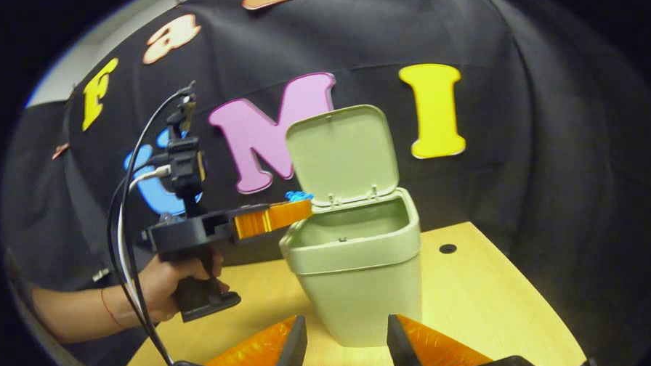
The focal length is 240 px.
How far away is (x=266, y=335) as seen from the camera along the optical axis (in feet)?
0.331

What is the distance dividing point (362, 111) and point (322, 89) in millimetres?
200

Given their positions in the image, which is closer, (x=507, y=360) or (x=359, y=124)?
(x=507, y=360)

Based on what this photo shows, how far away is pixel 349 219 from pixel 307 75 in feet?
1.370

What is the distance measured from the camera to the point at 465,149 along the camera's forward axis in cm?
56.2

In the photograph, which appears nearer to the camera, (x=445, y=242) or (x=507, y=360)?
(x=507, y=360)

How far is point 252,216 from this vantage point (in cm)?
19.4

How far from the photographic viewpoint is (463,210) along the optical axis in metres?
0.654

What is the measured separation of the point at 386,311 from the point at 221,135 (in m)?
0.624

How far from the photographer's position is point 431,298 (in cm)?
40.0

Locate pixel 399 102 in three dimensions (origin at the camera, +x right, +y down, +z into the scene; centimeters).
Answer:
(18.0, -23.8, 53.6)

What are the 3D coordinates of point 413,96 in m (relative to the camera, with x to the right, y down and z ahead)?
(0.214, -0.259, 0.522)

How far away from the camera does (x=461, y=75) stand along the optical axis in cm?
47.3

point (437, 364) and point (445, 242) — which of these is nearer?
point (437, 364)

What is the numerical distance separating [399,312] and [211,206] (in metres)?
0.658

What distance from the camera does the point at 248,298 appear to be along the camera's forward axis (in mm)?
609

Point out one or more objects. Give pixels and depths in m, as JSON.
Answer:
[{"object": "desk", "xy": [501, 300], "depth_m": 0.308}]

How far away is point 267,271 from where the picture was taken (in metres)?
0.758
